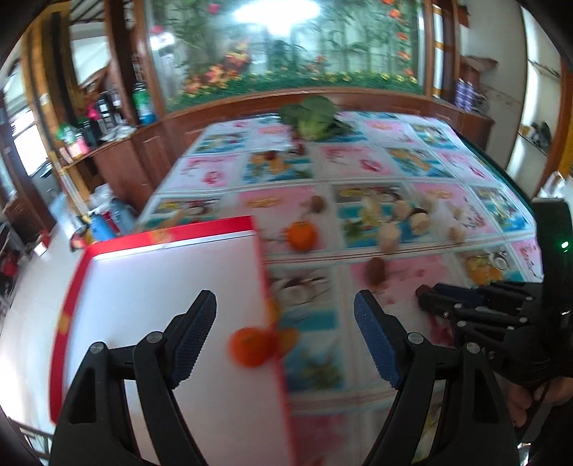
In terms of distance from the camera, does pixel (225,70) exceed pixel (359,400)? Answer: yes
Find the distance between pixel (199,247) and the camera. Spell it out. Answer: two hundred fifty-three millimetres
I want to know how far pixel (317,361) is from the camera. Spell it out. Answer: one hundred sixty millimetres
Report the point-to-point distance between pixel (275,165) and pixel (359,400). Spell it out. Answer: three hundred sixty-nine millimetres
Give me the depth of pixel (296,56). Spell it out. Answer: nine hundred sixty-eight millimetres
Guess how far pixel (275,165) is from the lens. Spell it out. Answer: three hundred eighty-five millimetres
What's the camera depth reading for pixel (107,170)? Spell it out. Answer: one thousand one hundred thirty-eight millimetres
